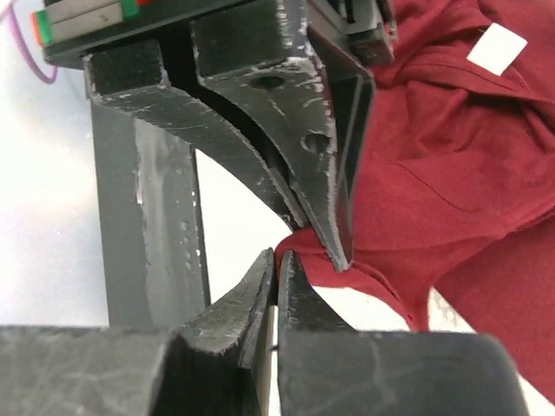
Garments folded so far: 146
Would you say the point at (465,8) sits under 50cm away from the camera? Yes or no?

yes

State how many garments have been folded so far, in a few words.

146 garments

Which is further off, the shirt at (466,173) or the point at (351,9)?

Looks like the shirt at (466,173).

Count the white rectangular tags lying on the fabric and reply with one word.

One

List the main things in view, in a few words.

Black grippers, red garment, white tag, purple cord

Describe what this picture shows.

Black gripper jaws are pinching part of a crumpled dark red garment over a white surface.

